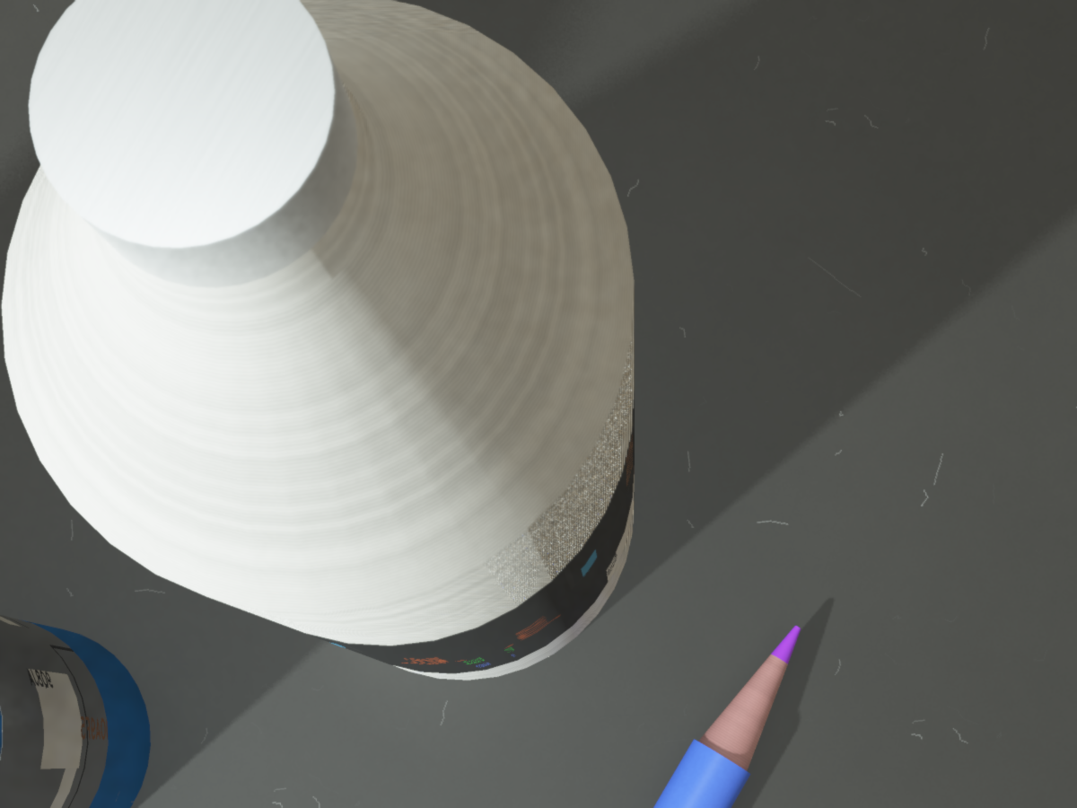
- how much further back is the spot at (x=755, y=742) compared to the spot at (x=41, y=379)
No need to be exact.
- 22 centimetres
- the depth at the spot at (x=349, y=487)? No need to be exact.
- 23 centimetres
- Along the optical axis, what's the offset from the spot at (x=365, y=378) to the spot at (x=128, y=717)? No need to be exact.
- 25 centimetres
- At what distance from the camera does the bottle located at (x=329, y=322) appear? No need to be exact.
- 21 centimetres
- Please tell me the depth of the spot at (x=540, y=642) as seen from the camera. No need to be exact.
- 42 centimetres
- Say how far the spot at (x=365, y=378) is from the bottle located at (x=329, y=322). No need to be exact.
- 1 centimetre
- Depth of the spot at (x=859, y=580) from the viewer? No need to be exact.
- 48 centimetres
